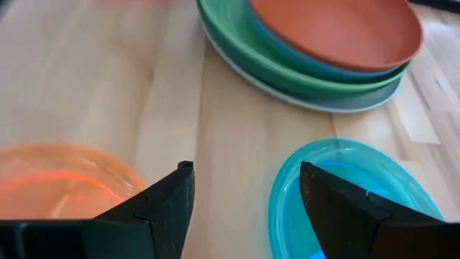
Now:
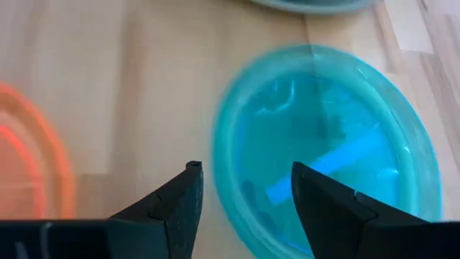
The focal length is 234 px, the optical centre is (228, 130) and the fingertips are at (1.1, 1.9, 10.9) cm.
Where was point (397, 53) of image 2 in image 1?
[409, 144]
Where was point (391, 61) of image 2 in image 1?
[404, 151]
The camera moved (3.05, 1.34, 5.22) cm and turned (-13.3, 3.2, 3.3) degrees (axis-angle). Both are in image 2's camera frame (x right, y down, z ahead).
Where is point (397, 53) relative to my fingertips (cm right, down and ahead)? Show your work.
Same point in image 1: (409, 144)
Lens distortion: small
With the camera's turn undone = (409, 144) rotated by (13.3, -3.2, -3.3) degrees = (391, 80)
Shift in y = 80 − 53 = 27 px
Pixels from centre = 80 − 130 = -50 px
Depth = (focal length × move down − pixels from centre × move ahead) / shift = (234 × 1.34 − (-50) × 5.22) / 27 = (313.56 − (-261)) / 27 = 574.56 / 27 = 21.3 cm
Right of the camera ≈ 15.6 cm
Down from the camera ≈ -7.1 cm
From the fingertips = (right, down, depth) − fingertips = (15.6, -7.1, 21.3) − (1.1, 1.9, 10.9) = (14.5, -9.0, 10.4) cm
Between the fingers? no
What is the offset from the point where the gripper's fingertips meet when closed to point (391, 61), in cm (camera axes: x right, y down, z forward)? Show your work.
Same point in image 1: (404, 151)
Lens distortion: small
With the camera's turn undone = (404, 151) rotated by (13.3, -3.2, -3.3) degrees = (385, 87)
Shift in y = 87 − 61 = 26 px
Pixels from centre = 87 − 130 = -43 px
Depth = (focal length × move down − pixels from centre × move ahead) / shift = (234 × 1.34 − (-43) × 5.22) / 26 = (313.56 − (-224.46)) / 26 = 538.02 / 26 = 20.7 cm
Right of the camera ≈ 14.6 cm
Down from the camera ≈ -6.2 cm
From the fingertips = (right, down, depth) − fingertips = (14.6, -6.2, 20.7) − (1.1, 1.9, 10.9) = (13.5, -8.1, 9.8) cm
Between the fingers? no
